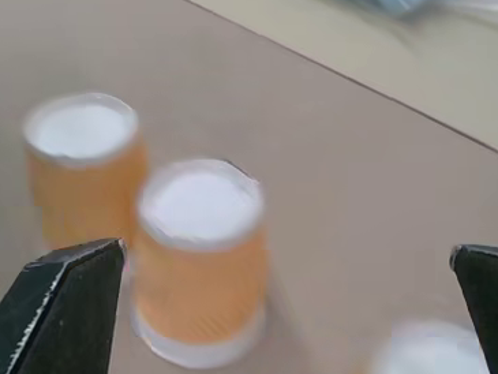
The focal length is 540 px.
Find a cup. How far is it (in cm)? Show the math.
Position in the image: (83, 139)
Endpoints: (30, 178), (147, 164)
Size in pixels = √((147 - 30)² + (178 - 164)²) = 118 px
Physical size ≈ 5.6 cm
Depth = focal length · physical size / size in pixels = 540 · 5.6 / 118 = 25.6 cm
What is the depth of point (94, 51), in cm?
43.7
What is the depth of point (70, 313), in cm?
7.2
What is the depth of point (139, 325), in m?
0.266
